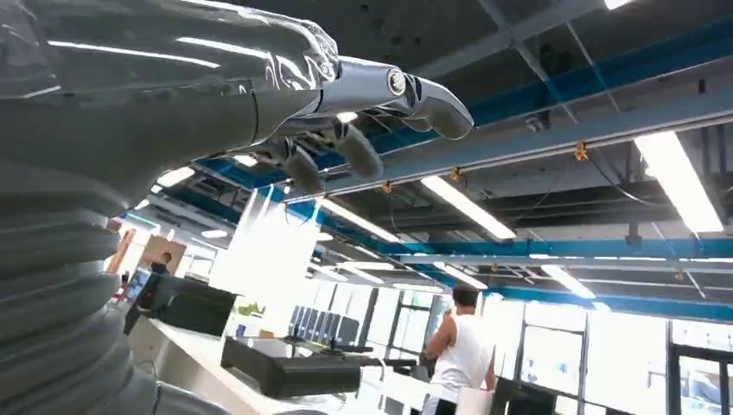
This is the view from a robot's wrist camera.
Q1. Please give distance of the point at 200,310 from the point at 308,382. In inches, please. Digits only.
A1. 25.9

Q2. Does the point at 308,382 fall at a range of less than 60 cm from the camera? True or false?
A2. true

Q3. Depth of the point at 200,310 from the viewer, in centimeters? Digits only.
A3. 95.7

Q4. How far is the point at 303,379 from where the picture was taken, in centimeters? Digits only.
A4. 41.4

